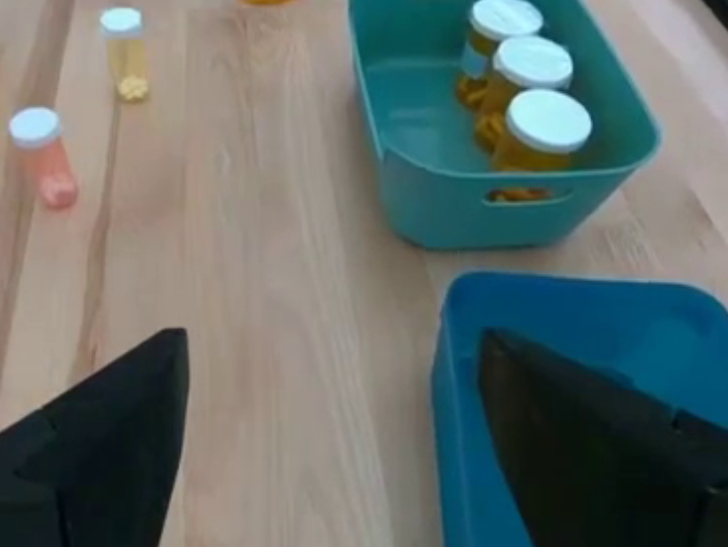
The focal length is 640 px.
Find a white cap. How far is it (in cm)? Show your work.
Pixel: (547, 118)
Edge pixels: (508, 107), (589, 134)
Apparent span = sqrt((589 - 508)^2 + (134 - 107)^2) = 85 px
Real span: about 4.5 cm
Depth = focal length * real span / apparent span = 640 * 4.5 / 85 = 33.9 cm
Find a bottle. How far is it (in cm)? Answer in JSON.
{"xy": [34, 126], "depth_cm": 35.3}
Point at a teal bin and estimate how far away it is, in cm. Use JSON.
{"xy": [436, 180], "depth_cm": 32.2}
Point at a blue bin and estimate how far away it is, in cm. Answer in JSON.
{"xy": [653, 331], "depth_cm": 30.8}
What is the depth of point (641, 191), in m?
0.41
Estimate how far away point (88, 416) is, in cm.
7.2
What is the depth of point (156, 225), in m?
0.39
